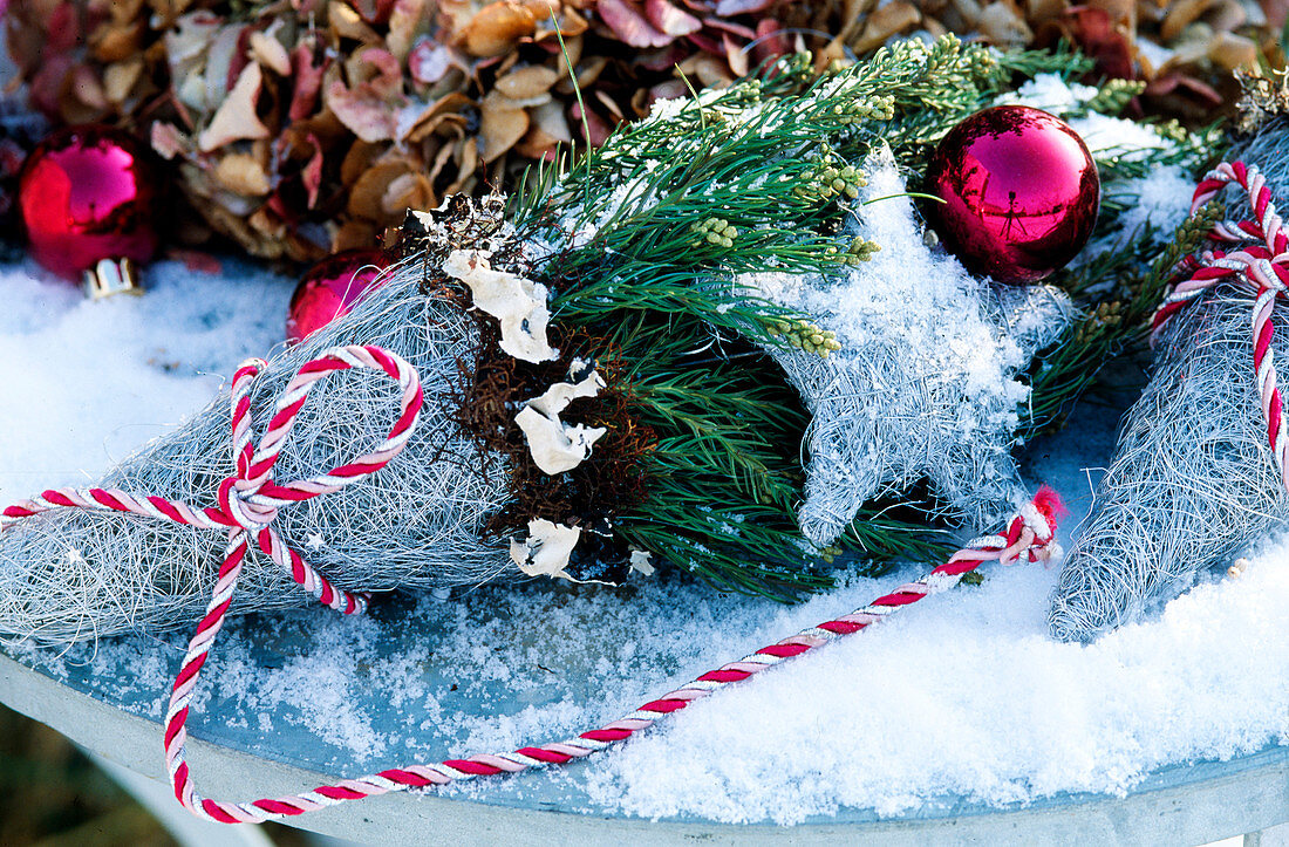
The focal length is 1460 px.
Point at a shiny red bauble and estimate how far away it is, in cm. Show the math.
Pixel: (1014, 193)
Edges: (983, 110), (1044, 277)
Size in pixels = sqrt((1044 - 983)^2 + (277 - 110)^2) = 178 px
True size ≈ 5.8 cm
Depth = focal length * true size / size in pixels = 1460 * 5.8 / 178 = 47.6 cm
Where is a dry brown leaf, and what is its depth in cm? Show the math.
Pixel: (236, 114)
Edges: (207, 152), (259, 69)
Size in pixels = sqrt((259 - 207)^2 + (152 - 69)^2) = 98 px
True size ≈ 3.9 cm
Depth = focal length * true size / size in pixels = 1460 * 3.9 / 98 = 58.1 cm
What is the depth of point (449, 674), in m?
0.485
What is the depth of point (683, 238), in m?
0.455
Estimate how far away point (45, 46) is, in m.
0.634
